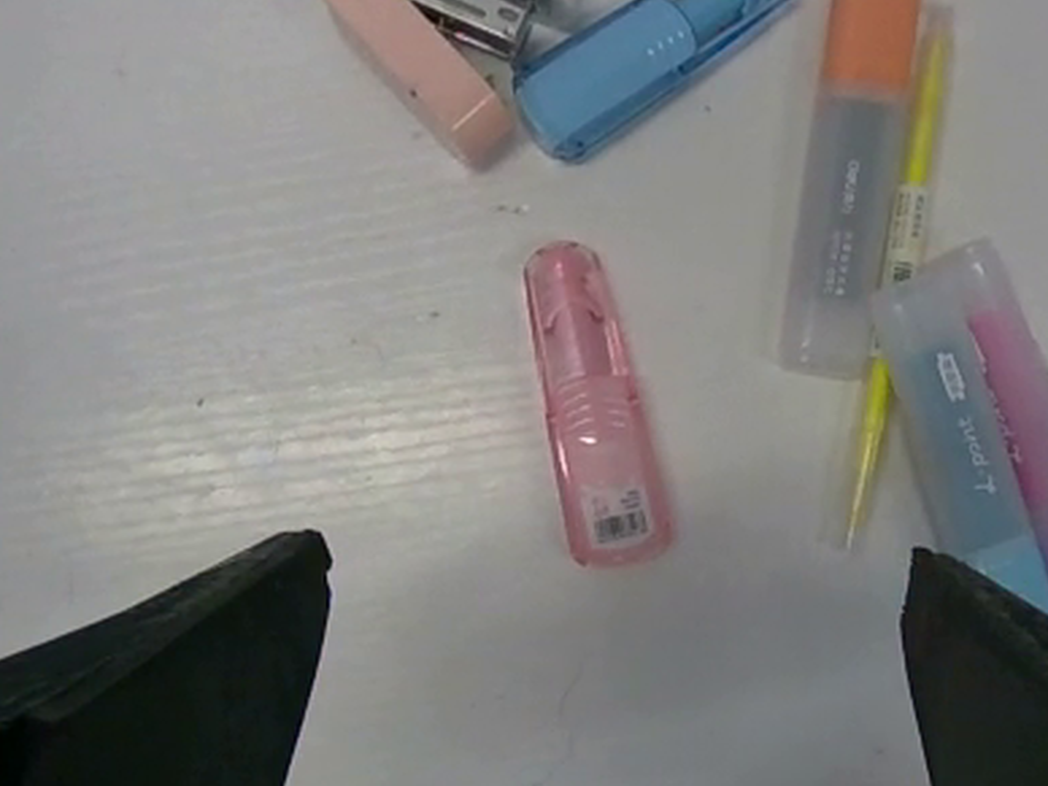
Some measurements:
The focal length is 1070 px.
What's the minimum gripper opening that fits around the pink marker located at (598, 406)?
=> 0.025 metres.
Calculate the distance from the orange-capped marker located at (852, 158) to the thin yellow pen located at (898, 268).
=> 0.033 metres.
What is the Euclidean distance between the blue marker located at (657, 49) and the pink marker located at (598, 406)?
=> 0.094 metres.
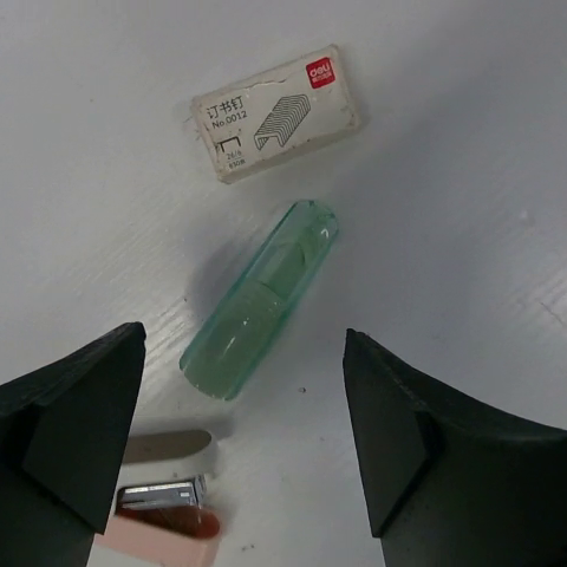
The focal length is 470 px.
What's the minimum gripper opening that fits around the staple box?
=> 0.030 metres.
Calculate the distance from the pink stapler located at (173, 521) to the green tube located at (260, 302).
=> 0.095 metres.
